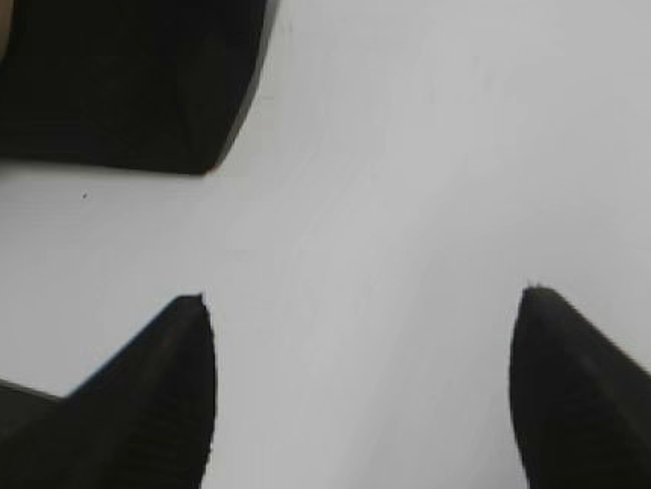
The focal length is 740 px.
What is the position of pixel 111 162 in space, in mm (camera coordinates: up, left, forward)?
(42, 110, 389)

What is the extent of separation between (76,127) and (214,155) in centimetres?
6.7

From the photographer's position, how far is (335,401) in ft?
1.106

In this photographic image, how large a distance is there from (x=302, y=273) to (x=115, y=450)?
0.942ft

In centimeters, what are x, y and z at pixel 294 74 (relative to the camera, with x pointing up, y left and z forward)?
(9.7, 1.8, 42.1)

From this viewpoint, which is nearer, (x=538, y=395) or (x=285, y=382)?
(x=538, y=395)

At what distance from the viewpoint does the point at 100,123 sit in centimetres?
36.5

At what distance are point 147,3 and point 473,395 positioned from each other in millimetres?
219

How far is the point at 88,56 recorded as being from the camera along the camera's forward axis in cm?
33.5

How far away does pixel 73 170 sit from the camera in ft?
1.321

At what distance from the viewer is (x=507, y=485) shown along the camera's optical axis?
31.6 centimetres

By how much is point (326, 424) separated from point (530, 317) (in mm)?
237

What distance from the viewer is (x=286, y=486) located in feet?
1.061

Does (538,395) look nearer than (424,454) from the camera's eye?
Yes

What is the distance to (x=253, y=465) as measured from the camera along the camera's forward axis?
328 mm

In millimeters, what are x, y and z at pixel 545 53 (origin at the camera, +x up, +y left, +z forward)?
(110, -127, 415)

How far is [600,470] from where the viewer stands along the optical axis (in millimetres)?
84

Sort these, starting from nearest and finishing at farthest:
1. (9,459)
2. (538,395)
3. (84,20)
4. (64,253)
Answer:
(9,459), (538,395), (84,20), (64,253)

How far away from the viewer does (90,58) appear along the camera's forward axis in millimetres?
335

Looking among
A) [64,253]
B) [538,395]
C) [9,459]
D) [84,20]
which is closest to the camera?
[9,459]

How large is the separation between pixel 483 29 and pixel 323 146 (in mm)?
123

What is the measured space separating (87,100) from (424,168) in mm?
169

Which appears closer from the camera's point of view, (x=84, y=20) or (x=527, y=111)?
(x=84, y=20)
